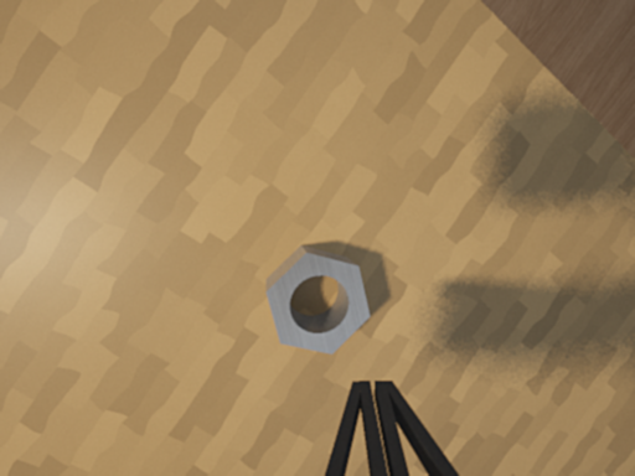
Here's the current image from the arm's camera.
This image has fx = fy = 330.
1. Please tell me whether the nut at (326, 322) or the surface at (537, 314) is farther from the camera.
Probably the surface at (537, 314).
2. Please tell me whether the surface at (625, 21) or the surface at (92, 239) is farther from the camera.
Probably the surface at (625, 21).
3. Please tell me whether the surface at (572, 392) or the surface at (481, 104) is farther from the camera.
Probably the surface at (572, 392).
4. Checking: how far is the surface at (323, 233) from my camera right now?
0.149m or so.
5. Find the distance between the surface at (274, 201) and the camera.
It's about 0.143m away.
